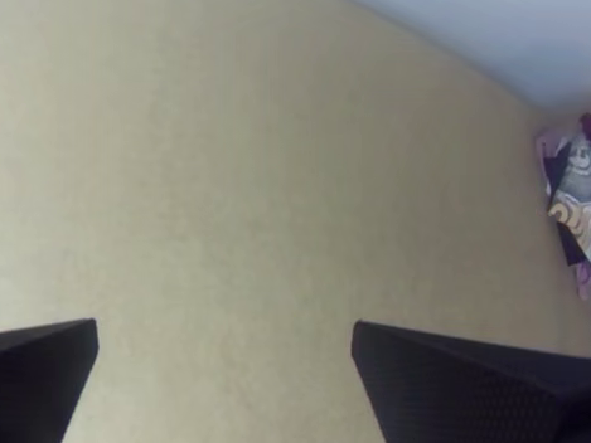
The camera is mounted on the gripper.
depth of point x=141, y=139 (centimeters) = 30.0
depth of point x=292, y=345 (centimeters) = 32.4
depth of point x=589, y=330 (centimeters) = 69.5
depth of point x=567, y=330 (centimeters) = 62.6
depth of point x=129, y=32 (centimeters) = 31.8
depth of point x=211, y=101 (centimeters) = 34.3
